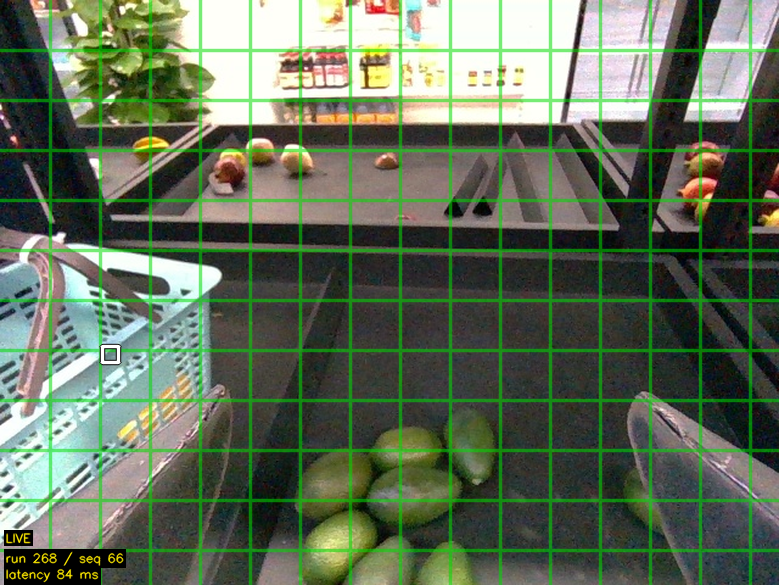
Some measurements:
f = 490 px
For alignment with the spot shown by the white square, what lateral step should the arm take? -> 25.9 centimeters to the left
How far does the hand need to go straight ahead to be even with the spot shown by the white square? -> around 27.1 centimeters
